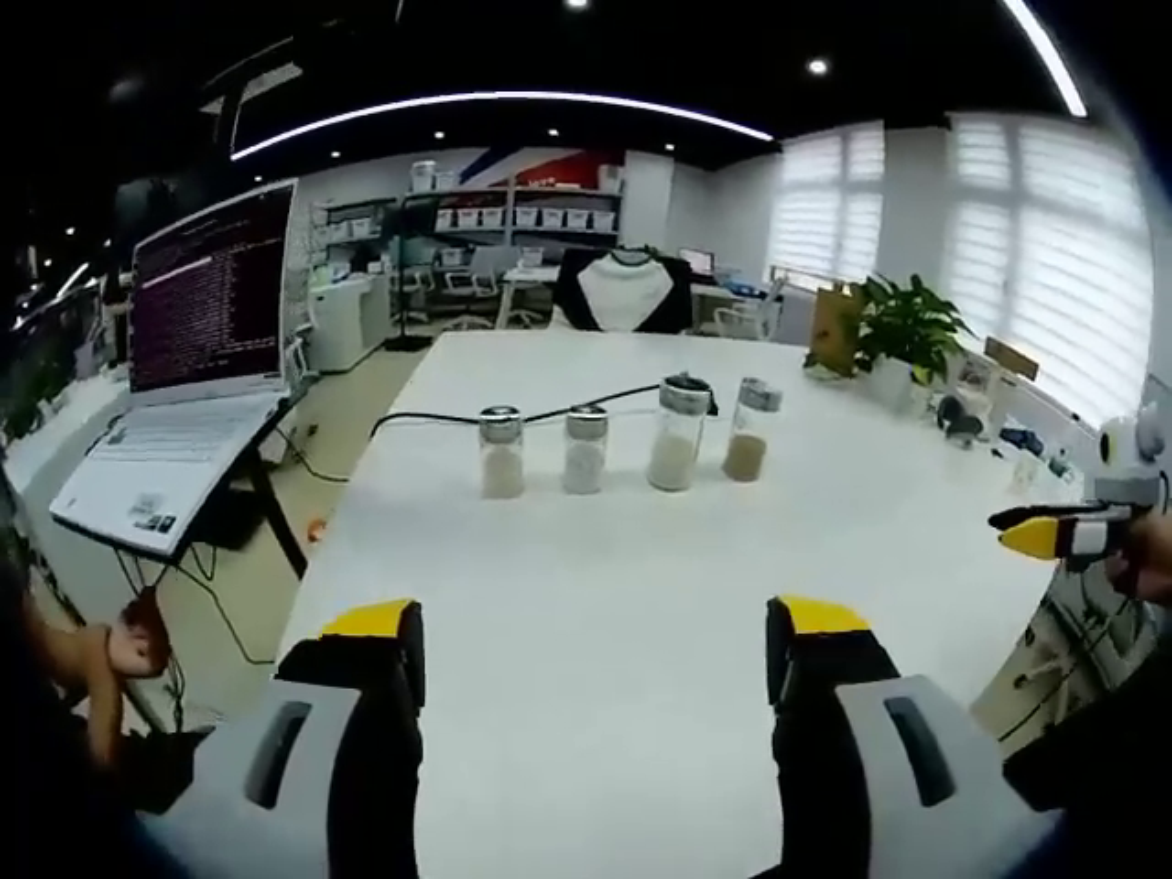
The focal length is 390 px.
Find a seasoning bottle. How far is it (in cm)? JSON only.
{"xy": [502, 466], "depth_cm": 38.1}
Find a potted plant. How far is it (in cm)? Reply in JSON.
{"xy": [909, 328], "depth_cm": 70.7}
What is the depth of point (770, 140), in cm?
299.8
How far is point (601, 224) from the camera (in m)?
4.369
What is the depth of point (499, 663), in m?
0.229
